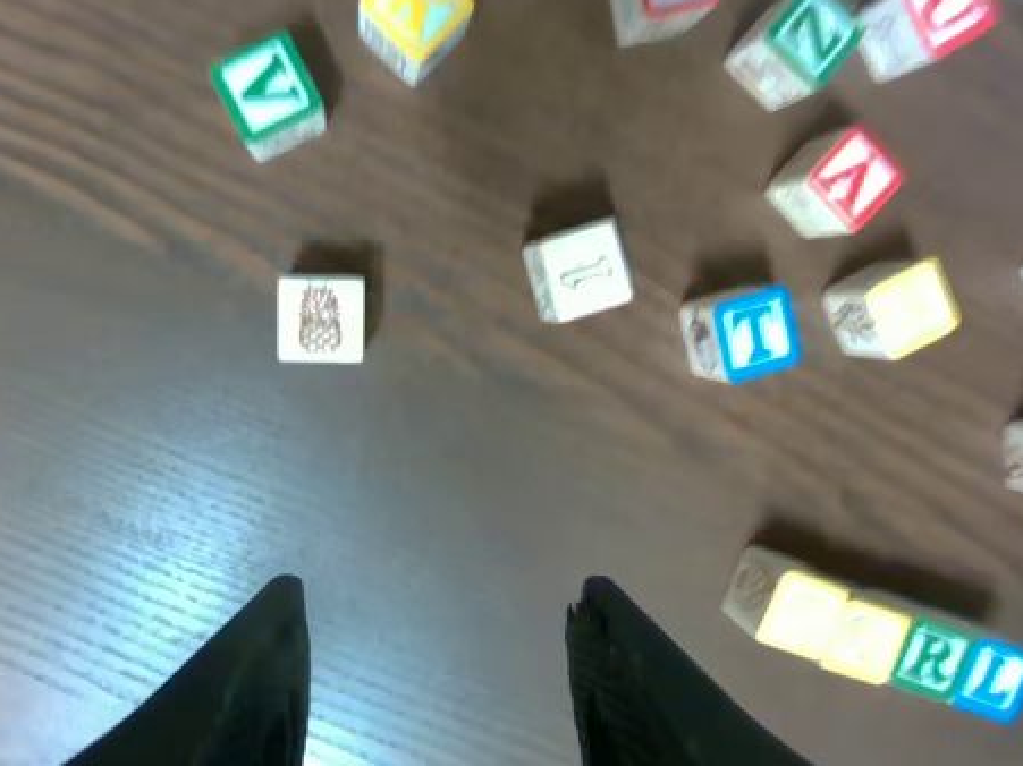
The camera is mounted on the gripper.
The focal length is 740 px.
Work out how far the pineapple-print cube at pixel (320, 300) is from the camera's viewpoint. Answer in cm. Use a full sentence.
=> Seen from the camera, the pineapple-print cube at pixel (320, 300) lies at a depth of 25.9 cm.
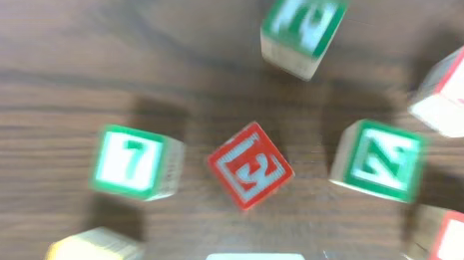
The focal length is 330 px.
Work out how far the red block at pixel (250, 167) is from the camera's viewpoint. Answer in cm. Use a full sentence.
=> Seen from the camera, the red block at pixel (250, 167) lies at a depth of 14.3 cm.
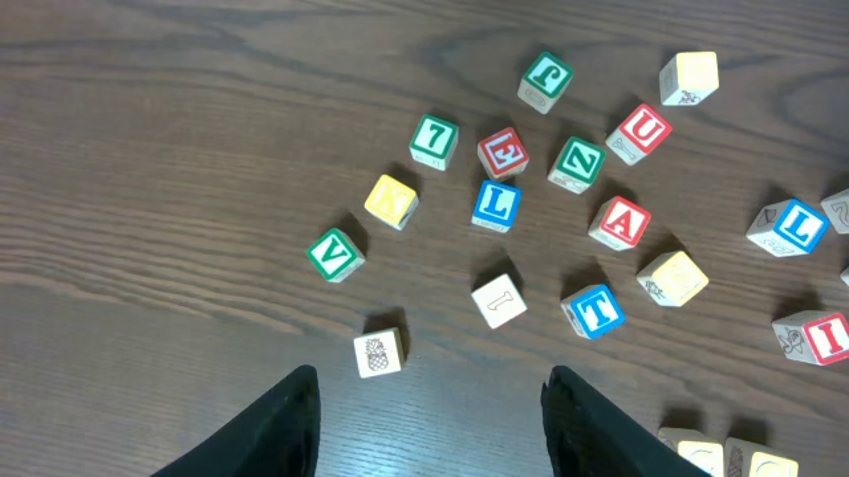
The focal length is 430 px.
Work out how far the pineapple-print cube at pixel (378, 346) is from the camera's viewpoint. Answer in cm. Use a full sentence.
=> Seen from the camera, the pineapple-print cube at pixel (378, 346) lies at a depth of 31.4 cm.
